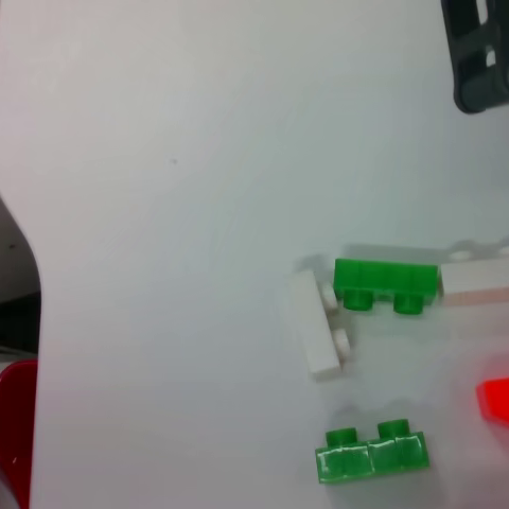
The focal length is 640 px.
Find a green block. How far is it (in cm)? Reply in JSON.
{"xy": [362, 283], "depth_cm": 19.7}
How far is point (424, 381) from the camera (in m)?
0.201
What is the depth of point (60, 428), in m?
0.202
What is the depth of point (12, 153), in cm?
23.1
